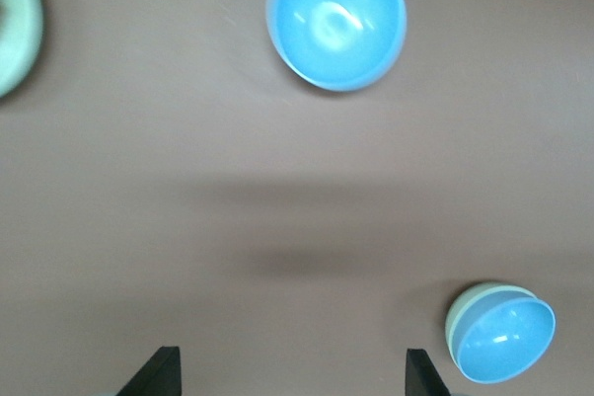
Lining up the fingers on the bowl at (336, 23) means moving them 30 millimetres to the right and 247 millimetres up.
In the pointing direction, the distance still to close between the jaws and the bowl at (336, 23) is 277 millimetres.
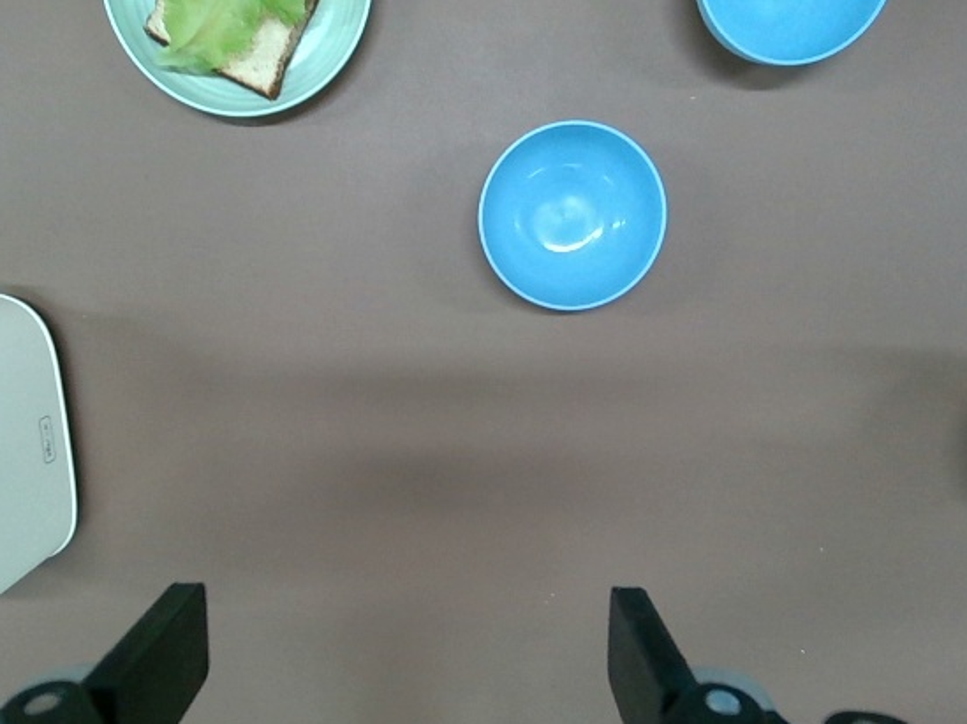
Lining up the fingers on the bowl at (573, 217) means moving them 101 millimetres to the right and 127 millimetres up.
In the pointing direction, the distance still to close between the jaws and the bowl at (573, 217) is 374 millimetres.
